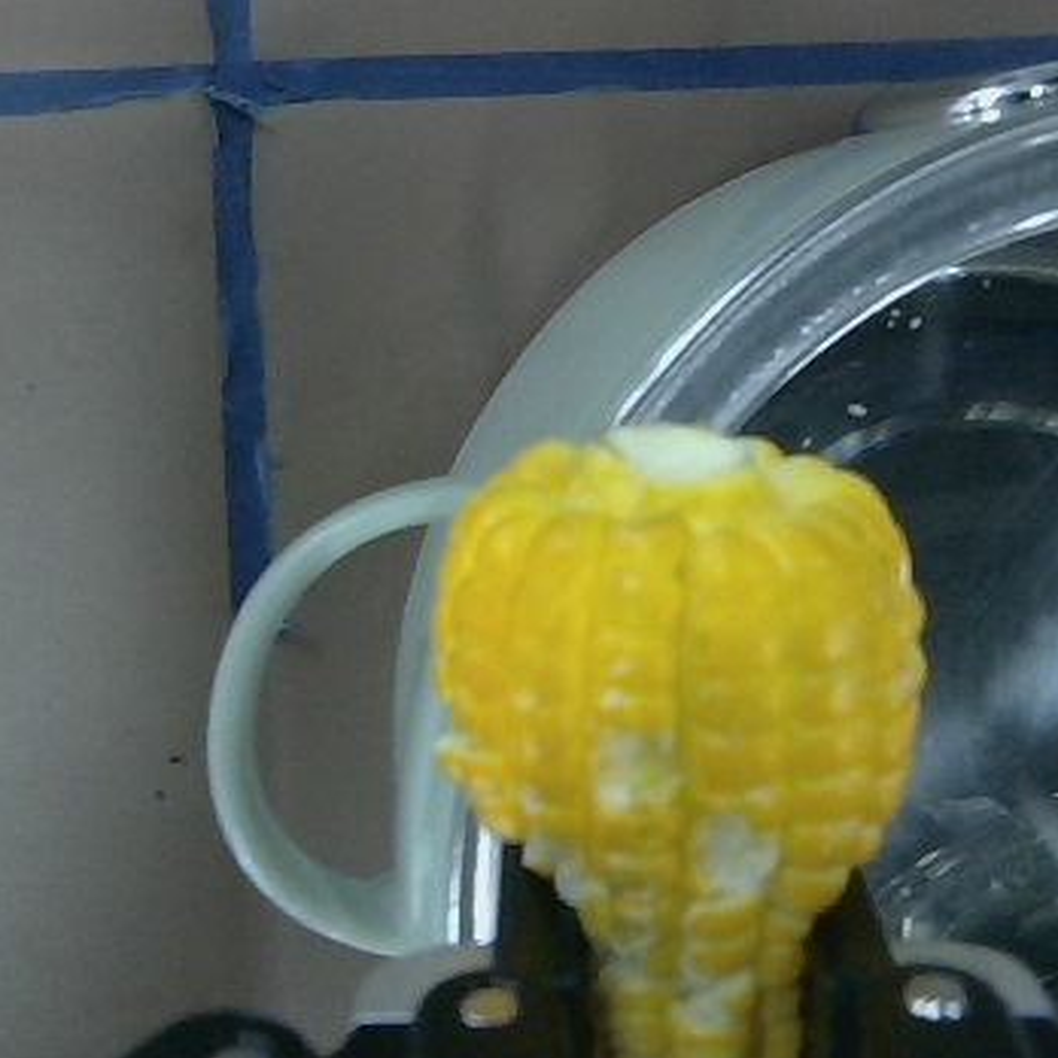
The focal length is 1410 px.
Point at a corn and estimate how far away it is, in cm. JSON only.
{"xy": [682, 612], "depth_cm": 13.2}
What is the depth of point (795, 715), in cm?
13.2
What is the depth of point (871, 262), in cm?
21.0
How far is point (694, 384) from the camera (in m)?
0.20
